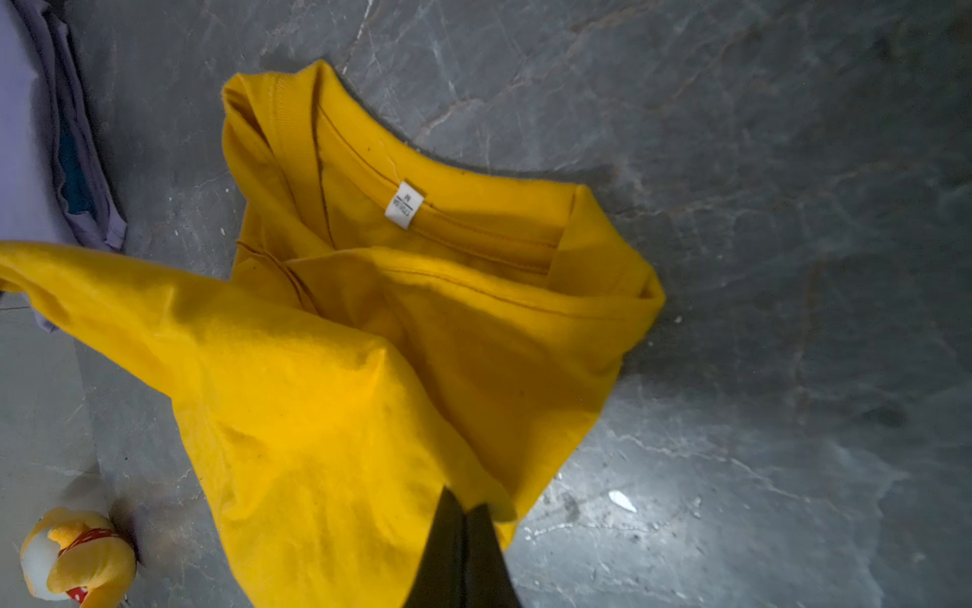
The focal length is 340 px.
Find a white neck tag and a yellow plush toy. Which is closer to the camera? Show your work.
White neck tag: pixel (406, 201), depth ≈ 13.9 cm
Yellow plush toy: pixel (76, 556), depth ≈ 40.0 cm
Comparison: 13.9 < 40.0
Answer: white neck tag
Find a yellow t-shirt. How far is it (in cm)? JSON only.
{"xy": [474, 353], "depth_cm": 12.5}
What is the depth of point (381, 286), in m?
0.143
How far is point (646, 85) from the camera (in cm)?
9.9
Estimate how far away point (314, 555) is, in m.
0.167
